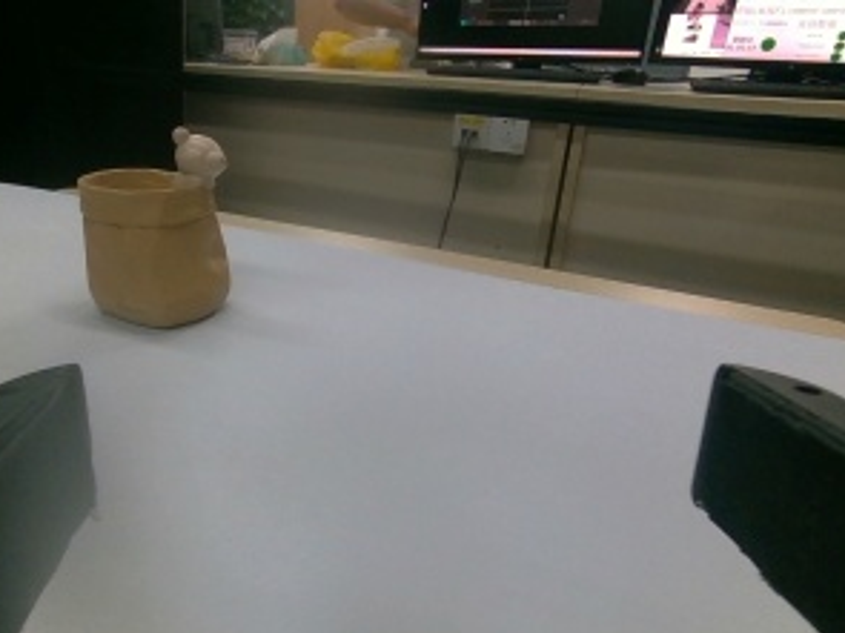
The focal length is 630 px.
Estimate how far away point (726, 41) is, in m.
1.399
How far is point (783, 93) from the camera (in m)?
1.244
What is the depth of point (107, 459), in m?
0.248
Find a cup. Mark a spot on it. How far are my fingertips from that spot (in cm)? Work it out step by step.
Where the fingertips would meet: at (383, 379), depth: about 11.2 cm
Cup: at (156, 247), depth: about 33.8 cm
Forward = object depth - fingertip depth = 33.8 - 11.2 = 22.6 cm
Right of the fingertips: about -10.5 cm
Down from the fingertips: about -5.8 cm
Total distance = sqrt(forward^2 + right^2 + down^2) = sqrt(22.6^2 + (-10.5)^2 + (-5.8)^2) = 25.6 cm
